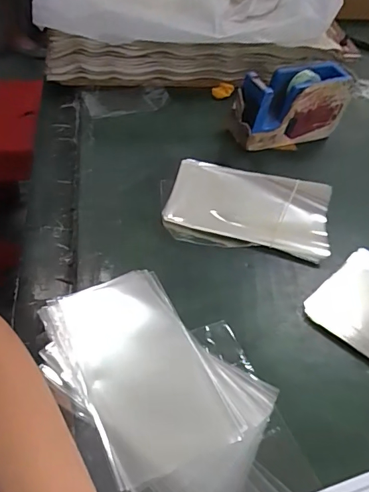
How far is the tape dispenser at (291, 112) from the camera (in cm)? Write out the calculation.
Opposite edges: (231, 115), (350, 98)
Real size ≈ 15.0 cm
Size in pixels = √((350 - 231)² + (115 - 98)²) = 120 px
Focal length ≈ 440 px
Depth = focal length × real size / size in pixels = 440 × 15.0 / 120 = 55.0 cm
